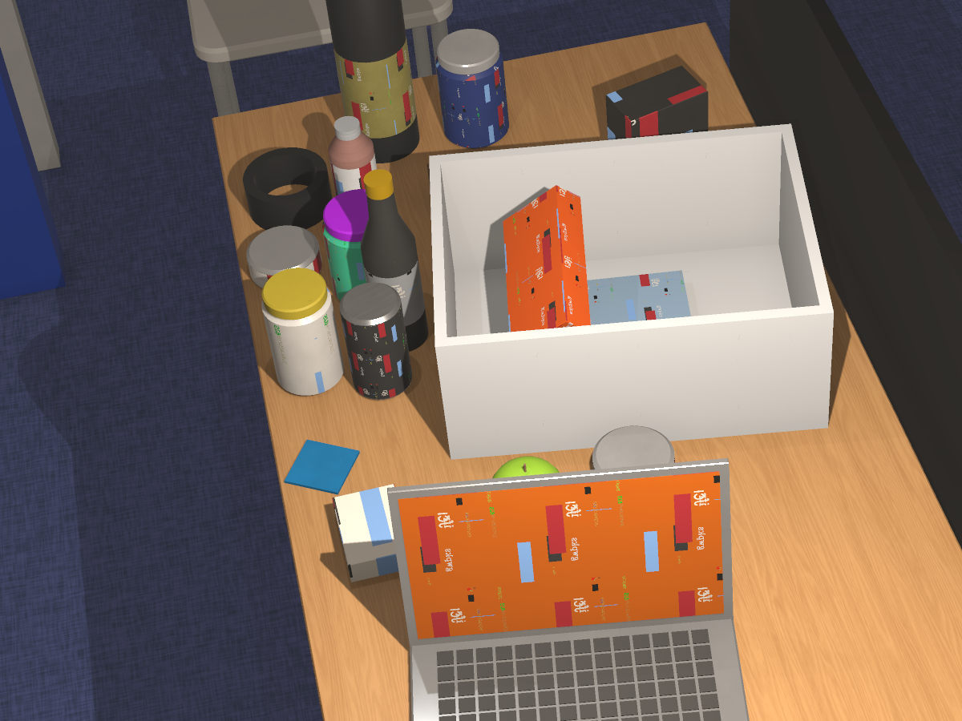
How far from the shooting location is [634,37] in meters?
2.708

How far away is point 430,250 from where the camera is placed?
8.044 ft

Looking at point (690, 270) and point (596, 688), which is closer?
point (596, 688)

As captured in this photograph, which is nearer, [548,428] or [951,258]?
[951,258]

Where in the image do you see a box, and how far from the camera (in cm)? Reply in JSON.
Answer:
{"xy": [547, 263], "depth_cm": 217.9}

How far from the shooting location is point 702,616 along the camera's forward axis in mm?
2021

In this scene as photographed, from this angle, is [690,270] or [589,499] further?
[690,270]

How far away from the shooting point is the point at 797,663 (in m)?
1.995

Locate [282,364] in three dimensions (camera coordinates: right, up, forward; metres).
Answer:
(-0.216, -0.005, 2.270)

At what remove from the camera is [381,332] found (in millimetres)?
2211

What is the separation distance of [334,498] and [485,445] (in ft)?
0.563

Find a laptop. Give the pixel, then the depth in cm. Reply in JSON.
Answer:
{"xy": [571, 596], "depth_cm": 200.2}

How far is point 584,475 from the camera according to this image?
191.9cm

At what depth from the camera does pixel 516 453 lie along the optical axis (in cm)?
221.3

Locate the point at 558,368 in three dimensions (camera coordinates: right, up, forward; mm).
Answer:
(79, -8, 2124)

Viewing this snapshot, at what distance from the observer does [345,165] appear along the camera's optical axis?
2456 mm

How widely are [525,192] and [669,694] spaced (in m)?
0.635

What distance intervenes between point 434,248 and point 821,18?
1.712ft

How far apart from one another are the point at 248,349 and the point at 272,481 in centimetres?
31.3
